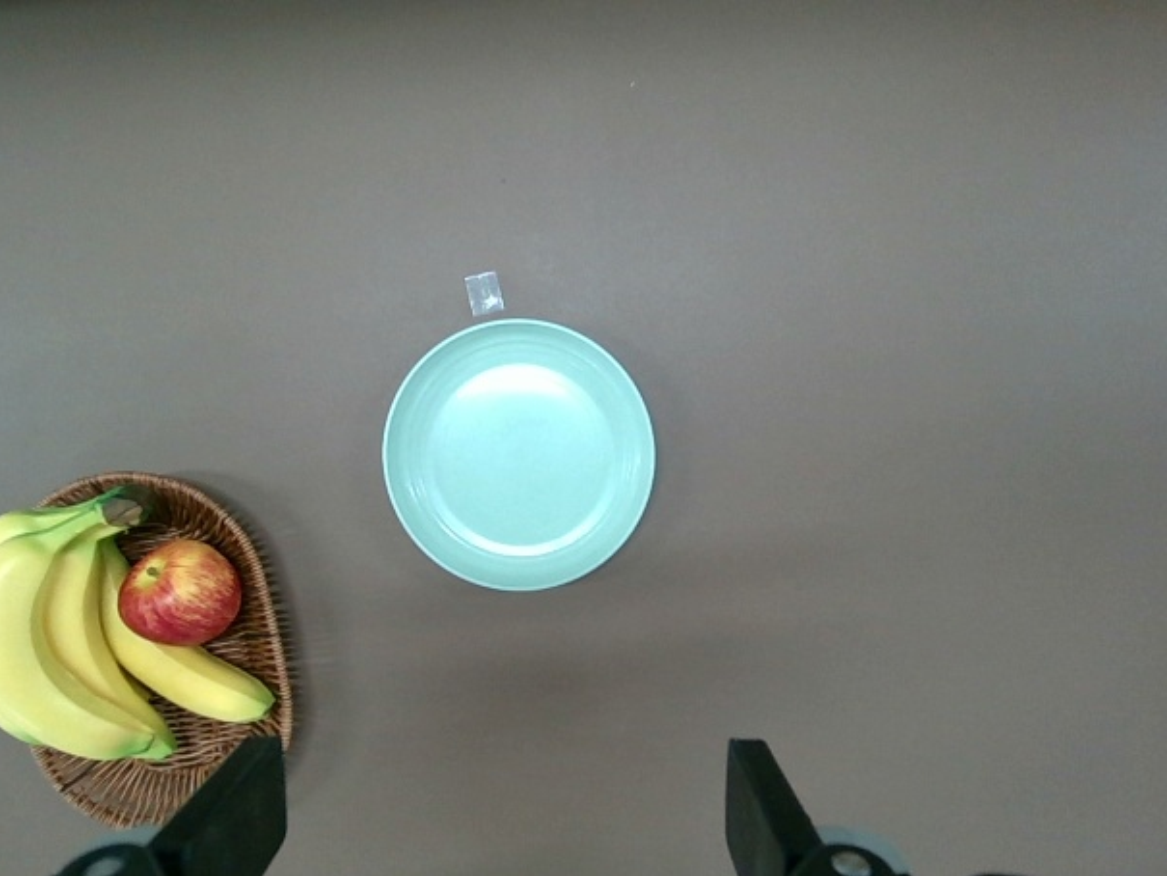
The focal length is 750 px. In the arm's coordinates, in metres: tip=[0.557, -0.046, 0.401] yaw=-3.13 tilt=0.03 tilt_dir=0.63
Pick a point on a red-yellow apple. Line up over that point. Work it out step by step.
Red-yellow apple: at (178, 599)
Spot straight below the gripper: (556, 497)
Error right in the image: about -0.256 m
Error up in the image: about -0.055 m
Image right, in the arm's axes = (cos(yaw), sin(yaw)) = (cos(-3.13), sin(-3.13)) = (-1.000, -0.012)
Image up, in the arm's axes = (-sin(yaw), cos(yaw)) = (0.012, -1.000)
Move = error right * image right + error up * image up = -0.256 * (-1.000, -0.012) + (-0.055) * (0.012, -1.000) = (0.255, 0.058) m
Goal = tip + move = (0.557, -0.046) + (0.255, 0.058) = (0.812, 0.012) m
Length of the move = sqrt(0.255^2 + 0.058^2) = 0.262 m
Lined up before moving (within 0.02 m)? 0.262 >= 0.02, so no
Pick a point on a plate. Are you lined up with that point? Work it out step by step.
Plate: at (517, 442)
Spot straight below the gripper: (556, 497)
Error right in the image: about -0.029 m
Error up in the image: about 0.041 m
Image right, in the arm's axes = (cos(yaw), sin(yaw)) = (cos(-3.13), sin(-3.13)) = (-1.000, -0.012)
Image up, in the arm's axes = (-sin(yaw), cos(yaw)) = (0.012, -1.000)
Move = error right * image right + error up * image up = -0.029 * (-1.000, -0.012) + 0.041 * (0.012, -1.000) = (0.029, -0.041) m
Goal = tip + move = (0.557, -0.046) + (0.029, -0.041) = (0.586, -0.087) m
Length of the move = sqrt(0.029^2 + (-0.041)^2) = 0.050 m
Lined up (within 0.02 m)? 0.050 >= 0.02, so no
